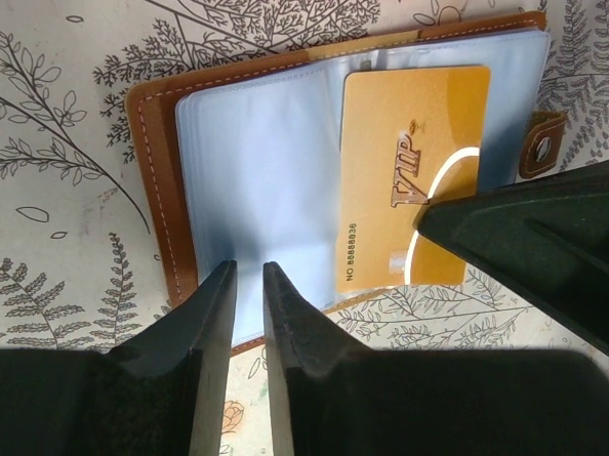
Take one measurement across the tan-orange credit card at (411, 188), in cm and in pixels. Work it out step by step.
Physical span ≈ 8.4 cm
Edges: (407, 283), (417, 69)
Span in the image = √((417 − 407)² + (283 − 69)²) = 214 px
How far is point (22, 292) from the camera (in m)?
0.13
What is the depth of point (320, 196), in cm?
15.6
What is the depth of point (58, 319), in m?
0.14
